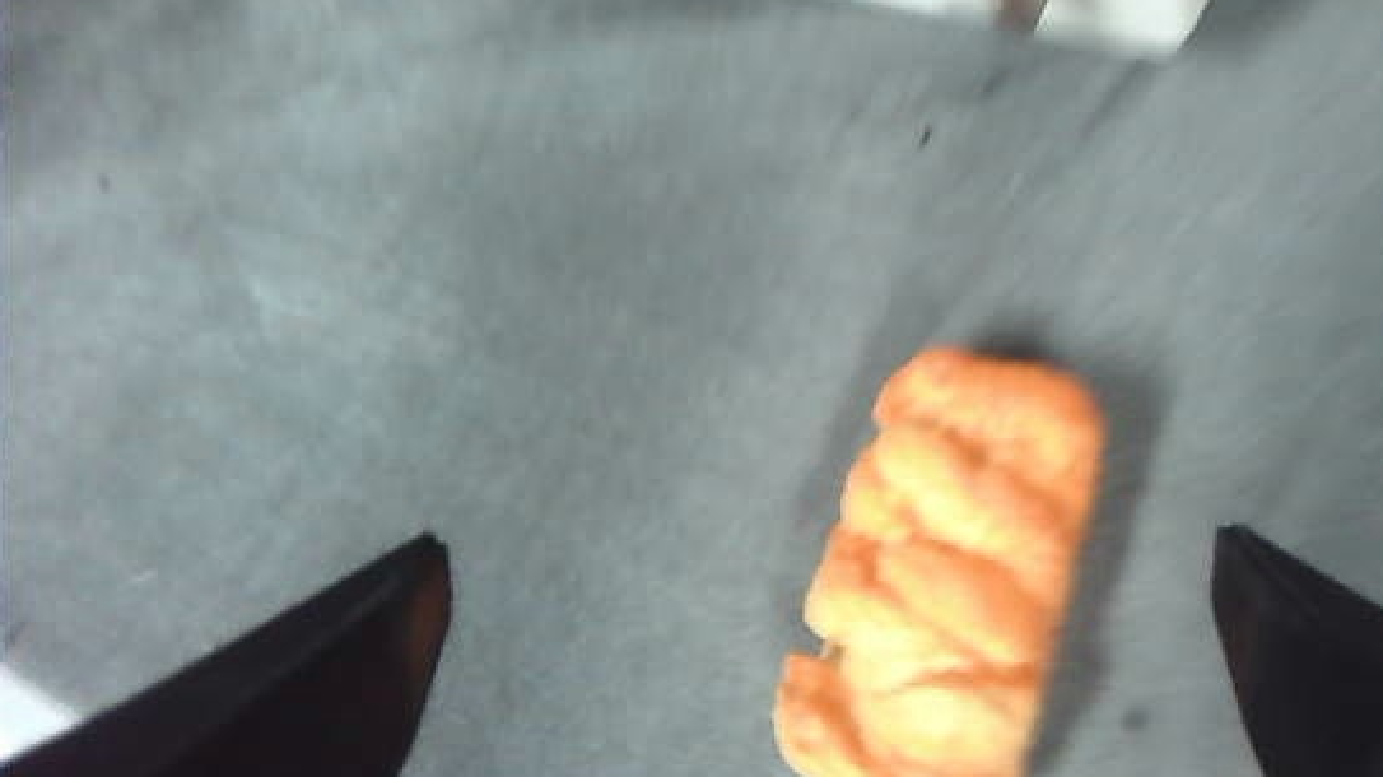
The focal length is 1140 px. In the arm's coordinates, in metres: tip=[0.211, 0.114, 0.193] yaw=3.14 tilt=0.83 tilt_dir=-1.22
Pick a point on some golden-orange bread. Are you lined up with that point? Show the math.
Golden-orange bread: pixel (938, 599)
Spot straight below the gripper: (1087, 686)
Error right in the picture ≈ -0.025 m
Error up in the picture ≈ 0.015 m
Picture right, in the arm's axes = (cos(yaw), sin(yaw)) = (cos(3.14), sin(3.14)) = (-1.000, 0.002)
Picture up, in the arm's axes = (-sin(yaw), cos(yaw)) = (-0.002, -1.000)
Move = error right × picture right + error up × picture up = -0.025 × (-1.000, 0.002) + 0.015 × (-0.002, -1.000) = (0.025, -0.015) m
New position = tip + move = (0.211, 0.114) + (0.025, -0.015) = (0.236, 0.099) m
Length of the move = √(0.025² + (-0.015)²) = 0.029 m
Lined up (within 0.02 m)? 0.029 ≥ 0.02, so no
